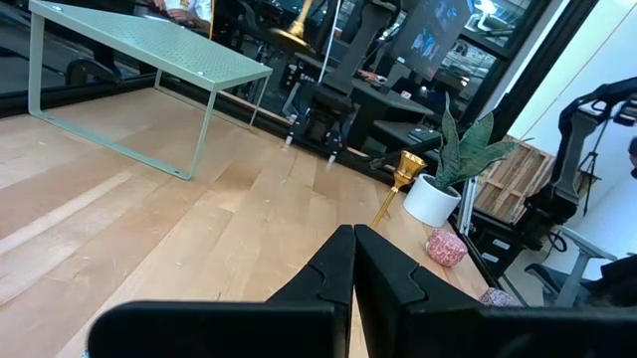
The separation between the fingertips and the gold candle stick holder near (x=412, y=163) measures 36.8 cm.
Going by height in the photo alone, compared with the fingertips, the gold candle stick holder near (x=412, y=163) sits higher.
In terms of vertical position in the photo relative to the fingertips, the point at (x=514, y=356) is further down.
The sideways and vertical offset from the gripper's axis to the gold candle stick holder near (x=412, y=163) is 11.7 cm to the right and 7.5 cm down.
